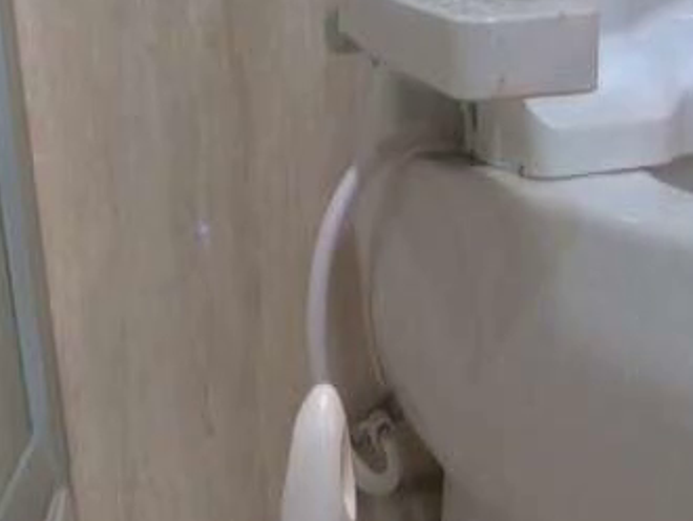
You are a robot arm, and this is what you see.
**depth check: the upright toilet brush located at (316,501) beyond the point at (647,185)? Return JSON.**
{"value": false}

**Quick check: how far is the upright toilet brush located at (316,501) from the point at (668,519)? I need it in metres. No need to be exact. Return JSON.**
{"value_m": 0.22}

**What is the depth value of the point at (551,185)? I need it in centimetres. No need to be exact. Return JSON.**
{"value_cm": 42}

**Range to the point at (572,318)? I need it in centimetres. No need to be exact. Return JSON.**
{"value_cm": 38}

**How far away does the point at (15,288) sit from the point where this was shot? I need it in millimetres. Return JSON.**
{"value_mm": 733}

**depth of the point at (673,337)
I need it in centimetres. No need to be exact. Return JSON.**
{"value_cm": 32}

